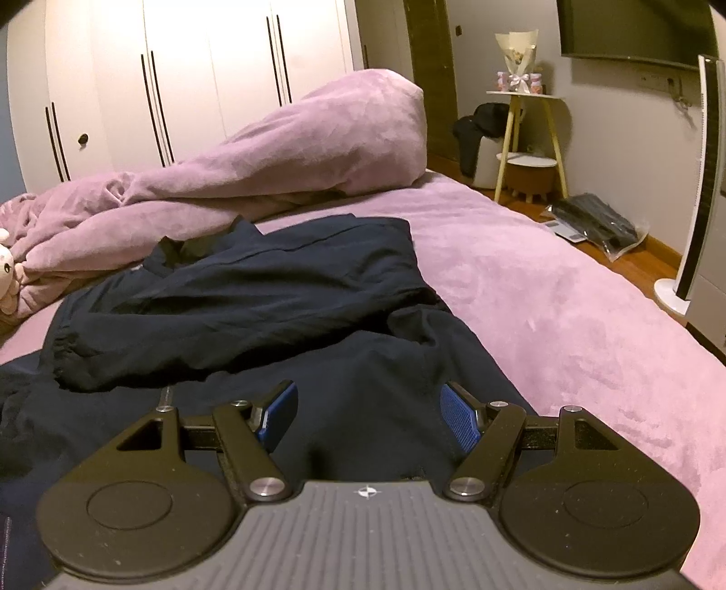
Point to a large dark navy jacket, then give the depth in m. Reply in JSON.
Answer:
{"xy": [254, 300], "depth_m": 0.296}

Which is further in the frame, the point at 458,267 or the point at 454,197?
the point at 454,197

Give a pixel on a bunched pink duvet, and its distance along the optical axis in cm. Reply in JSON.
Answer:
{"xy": [295, 150], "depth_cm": 54.7}

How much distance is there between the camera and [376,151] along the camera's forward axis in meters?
0.564

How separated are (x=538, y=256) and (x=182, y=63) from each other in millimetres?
2178

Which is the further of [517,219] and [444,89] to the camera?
[444,89]

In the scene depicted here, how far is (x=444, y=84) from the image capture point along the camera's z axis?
2.694 meters

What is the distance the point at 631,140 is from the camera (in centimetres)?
115.4

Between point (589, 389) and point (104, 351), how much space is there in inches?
16.43

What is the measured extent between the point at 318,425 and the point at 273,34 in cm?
219.2

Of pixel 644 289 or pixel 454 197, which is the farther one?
pixel 644 289

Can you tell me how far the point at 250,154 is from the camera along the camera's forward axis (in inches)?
21.73

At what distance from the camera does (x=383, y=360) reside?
0.677 ft

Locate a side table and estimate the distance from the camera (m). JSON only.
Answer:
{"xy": [532, 160], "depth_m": 1.702}

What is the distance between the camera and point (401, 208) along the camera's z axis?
0.538 m

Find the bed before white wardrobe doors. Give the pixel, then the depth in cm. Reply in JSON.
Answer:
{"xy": [182, 68], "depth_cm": 143.8}

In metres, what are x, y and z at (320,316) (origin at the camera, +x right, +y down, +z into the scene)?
(-0.037, 0.010, 0.271)

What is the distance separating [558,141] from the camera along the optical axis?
1663 millimetres

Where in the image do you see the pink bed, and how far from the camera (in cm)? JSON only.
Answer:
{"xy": [545, 295], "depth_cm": 29.8}

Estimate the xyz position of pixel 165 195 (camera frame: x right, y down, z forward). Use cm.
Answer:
(-40.2, -21.7, 56.8)

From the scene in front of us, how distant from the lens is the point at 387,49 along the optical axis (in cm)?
295.6

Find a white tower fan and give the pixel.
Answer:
[704,184]

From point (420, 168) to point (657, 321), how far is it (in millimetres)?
513
